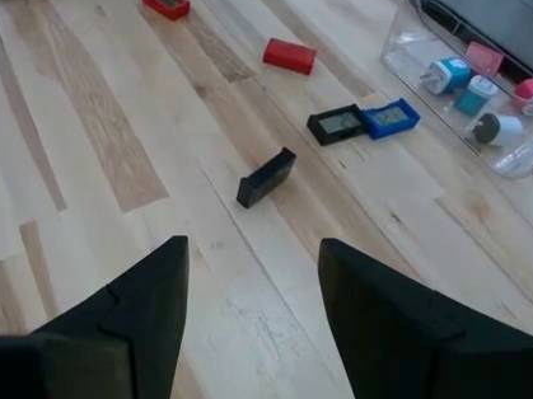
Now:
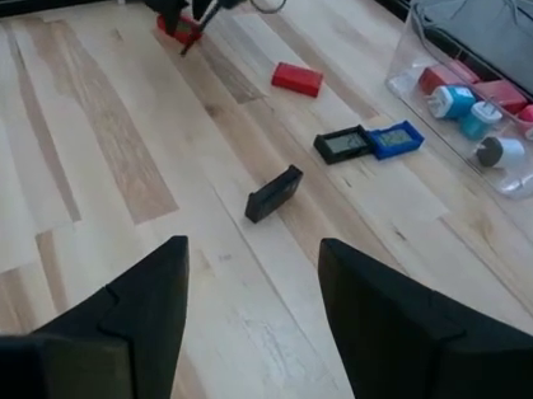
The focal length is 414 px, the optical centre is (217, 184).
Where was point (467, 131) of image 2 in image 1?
[464, 108]
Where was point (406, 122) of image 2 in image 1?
[402, 100]
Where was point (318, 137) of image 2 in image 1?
[311, 117]
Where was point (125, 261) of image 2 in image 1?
[113, 251]
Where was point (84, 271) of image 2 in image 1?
[71, 262]
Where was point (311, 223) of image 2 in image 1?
[304, 208]
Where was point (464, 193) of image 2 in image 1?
[461, 173]
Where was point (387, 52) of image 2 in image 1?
[383, 26]
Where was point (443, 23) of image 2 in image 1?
out of view
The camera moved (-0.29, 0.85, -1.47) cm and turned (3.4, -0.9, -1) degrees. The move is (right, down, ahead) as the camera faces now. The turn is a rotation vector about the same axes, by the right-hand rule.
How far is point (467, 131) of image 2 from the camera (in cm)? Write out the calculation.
Match in image 1: (464, 108)
Lens distortion: small
Corrected for the turn = (464, 108) rotated by (-3.4, 0.9, 1) degrees = (472, 137)
Parallax in y = 137 − 131 = 6 px, too small to triangulate
Estimated depth ≈ 51.3 cm
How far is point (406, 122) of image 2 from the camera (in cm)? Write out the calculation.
Match in image 1: (402, 100)
Lens distortion: small
Corrected for the turn = (402, 100) rotated by (-3.4, 0.9, 1) degrees = (409, 128)
Parallax in y = 128 − 122 = 6 px, too small to triangulate
Estimated depth ≈ 50.2 cm
